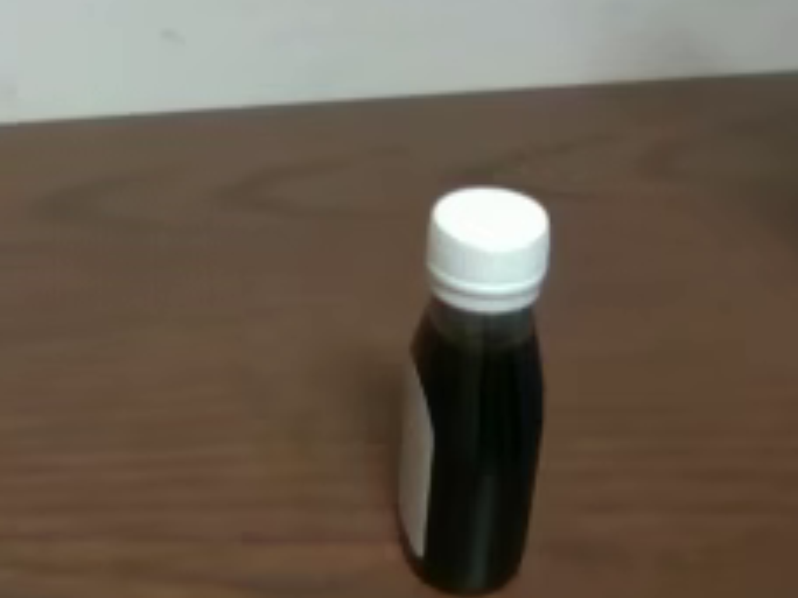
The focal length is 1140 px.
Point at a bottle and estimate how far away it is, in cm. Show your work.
Location: (477, 375)
Edges: (407, 387), (540, 395)
Size in the image = √((540 − 407)² + (395 − 387)²) = 133 px
Actual size ≈ 3.4 cm
Distance = focal length × actual size / size in the image = 1140 × 3.4 / 133 = 29.1 cm
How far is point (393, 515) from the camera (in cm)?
35.1
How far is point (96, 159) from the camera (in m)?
0.569
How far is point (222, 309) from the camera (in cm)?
45.0
